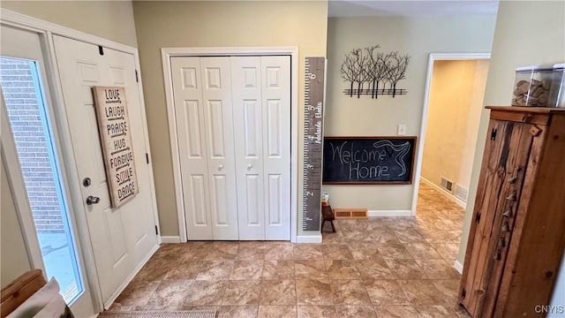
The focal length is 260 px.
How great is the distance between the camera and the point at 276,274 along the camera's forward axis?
2.51m

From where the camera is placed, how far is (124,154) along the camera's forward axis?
2.32 metres

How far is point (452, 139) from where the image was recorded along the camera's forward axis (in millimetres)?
4207

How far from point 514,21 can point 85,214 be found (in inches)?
133

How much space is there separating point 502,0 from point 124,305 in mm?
3798

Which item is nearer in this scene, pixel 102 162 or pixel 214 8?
pixel 102 162

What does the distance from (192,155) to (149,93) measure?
76 centimetres

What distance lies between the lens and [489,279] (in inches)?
69.0

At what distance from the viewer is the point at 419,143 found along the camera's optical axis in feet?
11.6

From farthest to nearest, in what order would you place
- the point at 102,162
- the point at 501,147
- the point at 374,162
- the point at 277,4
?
the point at 374,162 > the point at 277,4 > the point at 102,162 > the point at 501,147

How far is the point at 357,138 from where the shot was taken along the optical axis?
3518 millimetres

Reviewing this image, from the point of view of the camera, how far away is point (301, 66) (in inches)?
104

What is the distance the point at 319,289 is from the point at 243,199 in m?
1.23

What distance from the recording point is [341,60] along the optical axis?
3285mm

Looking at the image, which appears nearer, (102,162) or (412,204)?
(102,162)

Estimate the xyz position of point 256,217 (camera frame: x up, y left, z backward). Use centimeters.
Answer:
(-68, 30, -304)

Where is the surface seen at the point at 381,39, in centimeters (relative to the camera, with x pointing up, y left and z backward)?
(146, -122, -323)

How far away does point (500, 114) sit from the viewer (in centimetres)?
164

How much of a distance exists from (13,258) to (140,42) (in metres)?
2.06

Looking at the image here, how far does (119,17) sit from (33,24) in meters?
0.94

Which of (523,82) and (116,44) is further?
(116,44)

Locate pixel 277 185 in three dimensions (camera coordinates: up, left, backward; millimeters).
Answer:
(-289, 54, -2936)

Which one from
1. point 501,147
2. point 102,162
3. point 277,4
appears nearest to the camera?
point 501,147
